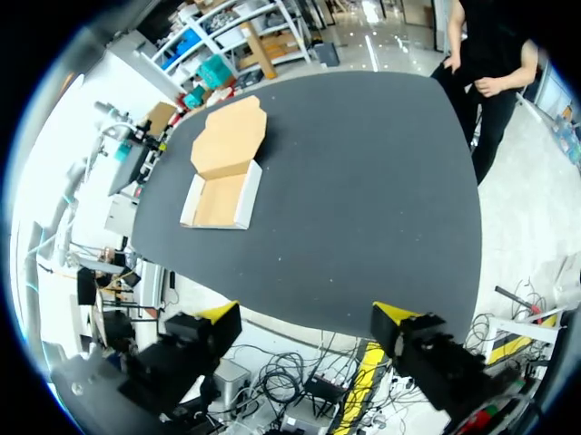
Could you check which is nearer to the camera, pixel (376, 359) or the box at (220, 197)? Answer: the box at (220, 197)
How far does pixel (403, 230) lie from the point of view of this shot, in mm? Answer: 280 millimeters
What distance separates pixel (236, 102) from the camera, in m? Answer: 0.386 meters
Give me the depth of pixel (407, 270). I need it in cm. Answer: 26.3 centimeters
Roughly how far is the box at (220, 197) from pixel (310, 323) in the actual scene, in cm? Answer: 35.3 centimeters
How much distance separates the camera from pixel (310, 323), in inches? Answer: 11.5 inches
